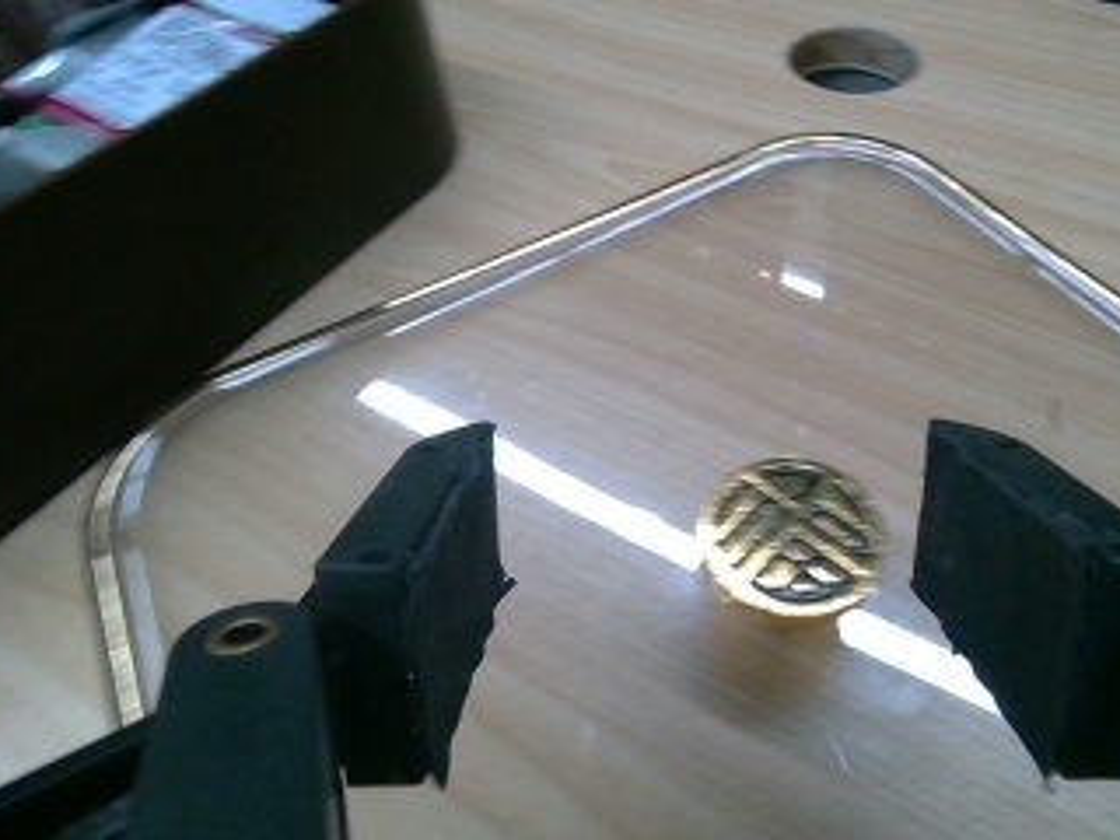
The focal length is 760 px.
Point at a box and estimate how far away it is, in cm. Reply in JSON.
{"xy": [78, 302], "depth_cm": 17.0}
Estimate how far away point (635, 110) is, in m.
0.28
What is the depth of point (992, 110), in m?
0.27
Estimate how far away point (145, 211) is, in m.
0.17
